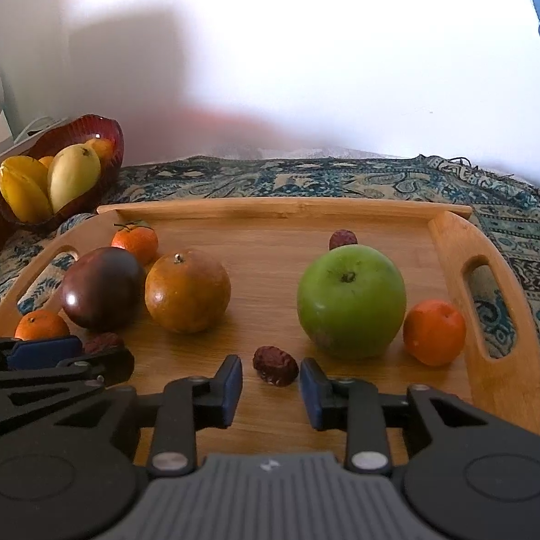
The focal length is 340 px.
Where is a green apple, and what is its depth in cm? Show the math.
Position in the image: (353, 289)
Edge pixels: (351, 244), (351, 359)
Size in pixels = 359 - 244 = 115 px
True size ~ 5.8 cm
Distance = focal length * true size / size in pixels = 340 * 5.8 / 115 = 17.1 cm
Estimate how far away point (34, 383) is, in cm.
10.5
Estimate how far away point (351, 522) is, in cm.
4.1
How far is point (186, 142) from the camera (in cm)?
58.6
